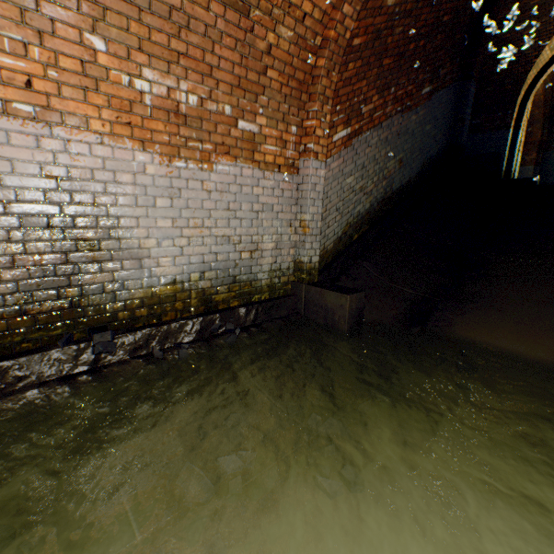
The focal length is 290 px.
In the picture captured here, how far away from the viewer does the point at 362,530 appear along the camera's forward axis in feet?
5.56

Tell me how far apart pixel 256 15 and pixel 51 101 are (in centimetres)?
196

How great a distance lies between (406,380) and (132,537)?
8.81 feet

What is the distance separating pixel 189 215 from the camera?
9.61 ft

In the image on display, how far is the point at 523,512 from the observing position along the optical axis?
181 centimetres

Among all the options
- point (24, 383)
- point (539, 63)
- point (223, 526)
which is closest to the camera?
point (223, 526)

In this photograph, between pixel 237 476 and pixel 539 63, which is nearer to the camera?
pixel 237 476

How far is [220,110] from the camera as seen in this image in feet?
9.55

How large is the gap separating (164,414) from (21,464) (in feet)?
2.77

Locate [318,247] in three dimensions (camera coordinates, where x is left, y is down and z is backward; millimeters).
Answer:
(-570, -406, -3971)

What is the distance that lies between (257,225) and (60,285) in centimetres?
198

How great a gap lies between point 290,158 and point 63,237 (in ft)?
8.27

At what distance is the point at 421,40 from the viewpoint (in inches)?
191

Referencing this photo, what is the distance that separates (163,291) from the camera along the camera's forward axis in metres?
2.90

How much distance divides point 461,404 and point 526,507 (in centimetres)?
96

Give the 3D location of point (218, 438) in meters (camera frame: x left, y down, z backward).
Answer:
(0.43, 1.20, -2.19)

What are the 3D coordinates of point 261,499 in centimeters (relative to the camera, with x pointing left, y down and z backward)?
(9, 142, -188)

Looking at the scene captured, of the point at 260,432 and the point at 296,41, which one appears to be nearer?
the point at 260,432

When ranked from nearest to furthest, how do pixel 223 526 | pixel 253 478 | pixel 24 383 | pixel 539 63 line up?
1. pixel 223 526
2. pixel 253 478
3. pixel 24 383
4. pixel 539 63

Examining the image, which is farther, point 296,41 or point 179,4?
point 296,41

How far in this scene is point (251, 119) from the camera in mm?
3153

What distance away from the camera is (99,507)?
65.8 inches

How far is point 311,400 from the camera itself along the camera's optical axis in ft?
8.75
